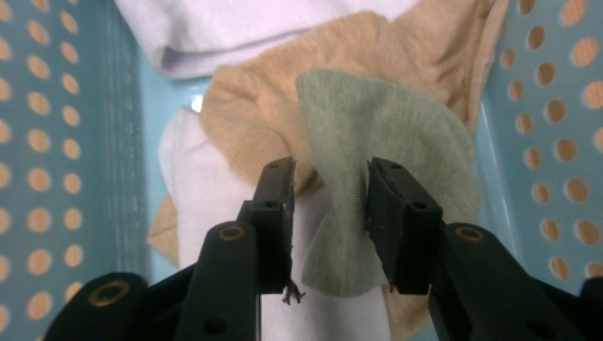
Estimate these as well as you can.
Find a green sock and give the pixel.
(384, 135)

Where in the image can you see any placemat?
No placemat in this image.

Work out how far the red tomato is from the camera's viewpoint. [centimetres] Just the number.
Not in the image.

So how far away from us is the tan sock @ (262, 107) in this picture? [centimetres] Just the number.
14.0

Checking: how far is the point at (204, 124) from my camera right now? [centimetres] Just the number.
13.7

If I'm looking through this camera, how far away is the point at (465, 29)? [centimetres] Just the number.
13.8

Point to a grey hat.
No grey hat in view.

